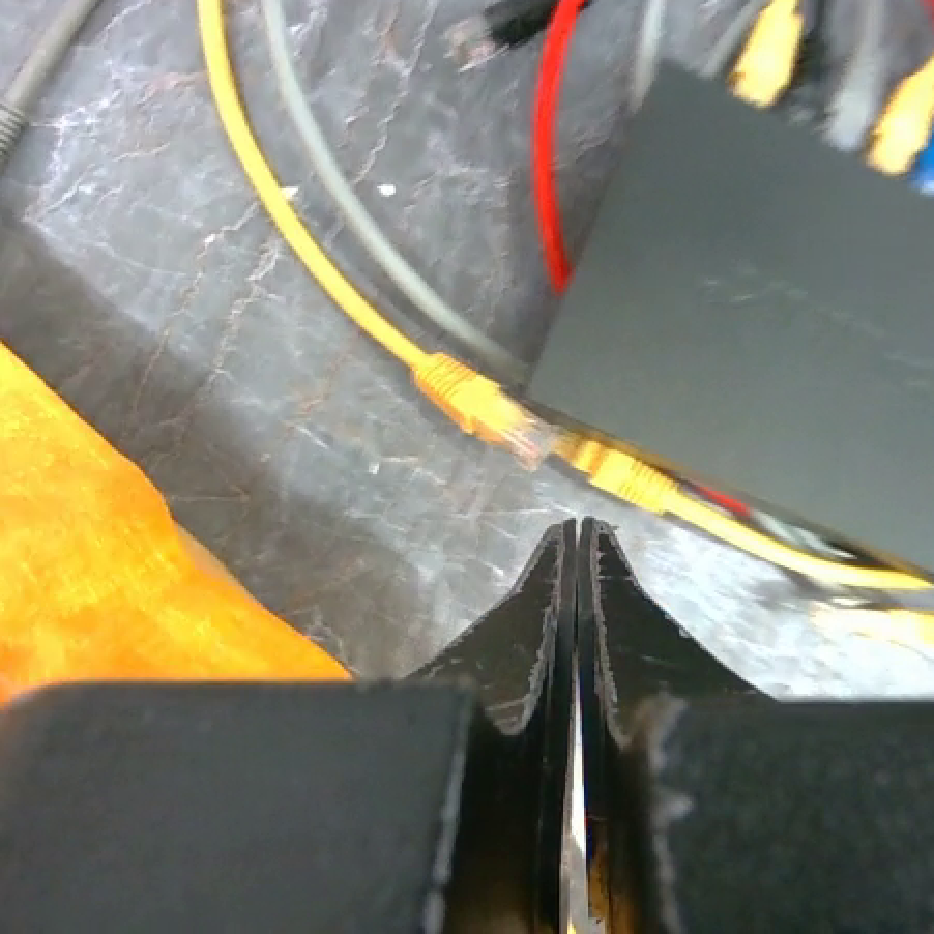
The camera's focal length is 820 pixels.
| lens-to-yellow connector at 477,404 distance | 0.211m |
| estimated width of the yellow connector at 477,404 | 0.015m |
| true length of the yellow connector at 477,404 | 0.043m |
